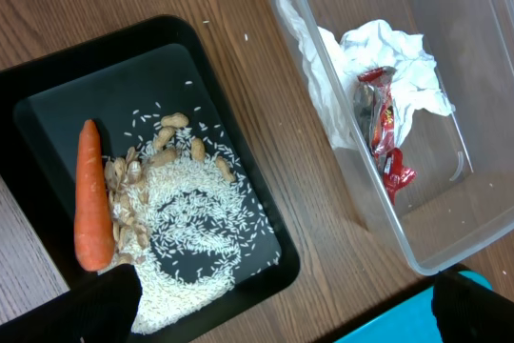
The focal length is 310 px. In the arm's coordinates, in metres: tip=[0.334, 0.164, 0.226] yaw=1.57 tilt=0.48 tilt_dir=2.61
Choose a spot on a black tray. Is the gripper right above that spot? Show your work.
Black tray: at (31, 153)
Spot straight below the gripper: (229, 194)
Gap right in the image ≈ -0.175 m
Gap up in the image ≈ 0.040 m
Image right, in the arm's axes = (cos(yaw), sin(yaw)) = (cos(1.57), sin(1.57)) = (0.001, 1.000)
Image up, in the arm's axes = (-sin(yaw), cos(yaw)) = (-1.000, 0.001)
Move = gap right × image right + gap up × image up = -0.175 × (0.001, 1.000) + 0.040 × (-1.000, 0.001) = (-0.040, -0.175) m
Goal = tip + move = (0.334, 0.164) + (-0.040, -0.175) = (0.294, -0.011) m
Distance to move = √((-0.040)² + (-0.175)²) = 0.180 m
Lined up (within 0.02 m)? 0.180 ≥ 0.02, so no
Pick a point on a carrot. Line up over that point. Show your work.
Carrot: at (94, 243)
Spot straight below the gripper: (229, 194)
Gap right in the image ≈ -0.118 m
Gap up in the image ≈ -0.038 m
Image right, in the arm's axes = (cos(yaw), sin(yaw)) = (cos(1.57), sin(1.57)) = (0.001, 1.000)
Image up, in the arm's axes = (-sin(yaw), cos(yaw)) = (-1.000, 0.001)
Move = gap right × image right + gap up × image up = -0.118 × (0.001, 1.000) + (-0.038) × (-1.000, 0.001) = (0.038, -0.118) m
Goal = tip + move = (0.334, 0.164) + (0.038, -0.118) = (0.372, 0.046) m
Distance to move = √(0.038² + (-0.118)²) = 0.124 m
Lined up already (within 0.02 m)? 0.124 ≥ 0.02, so no
